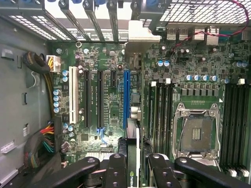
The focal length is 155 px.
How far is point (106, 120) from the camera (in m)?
0.247
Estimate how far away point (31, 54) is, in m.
0.177
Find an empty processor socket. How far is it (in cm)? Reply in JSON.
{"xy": [196, 131], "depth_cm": 25.2}
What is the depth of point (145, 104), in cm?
24.5
